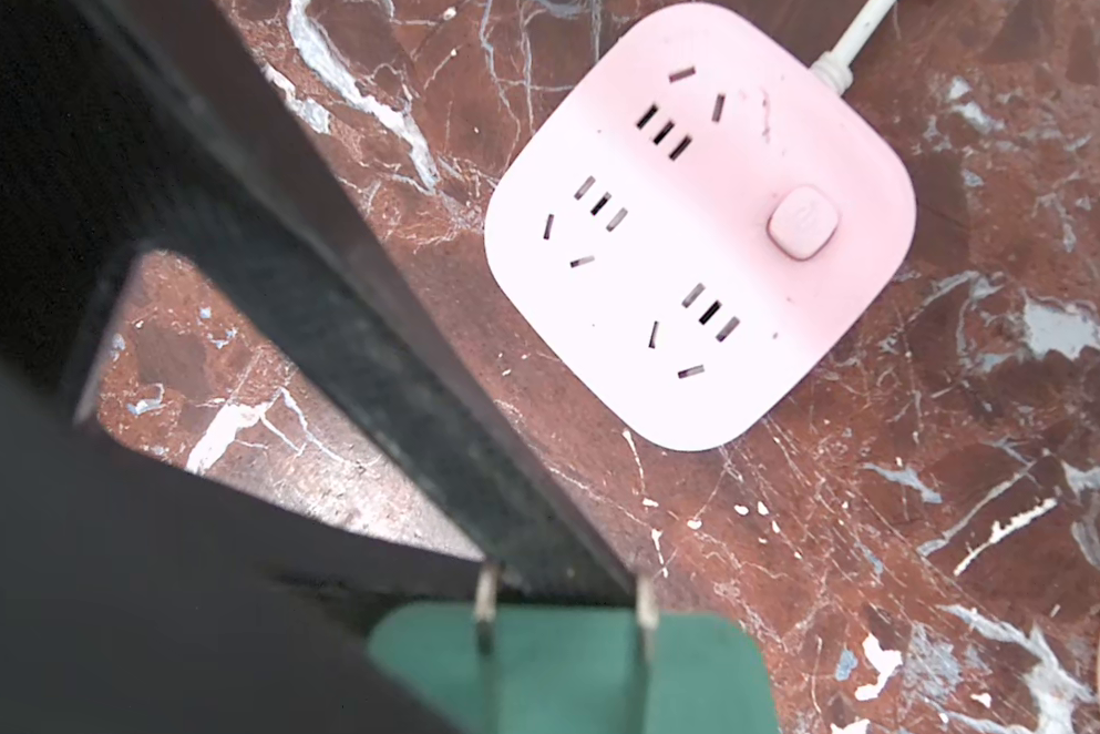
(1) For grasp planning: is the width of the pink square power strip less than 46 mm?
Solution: No
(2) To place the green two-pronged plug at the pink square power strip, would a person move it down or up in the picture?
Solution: Up
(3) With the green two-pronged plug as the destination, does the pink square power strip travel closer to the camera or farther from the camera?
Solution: Closer
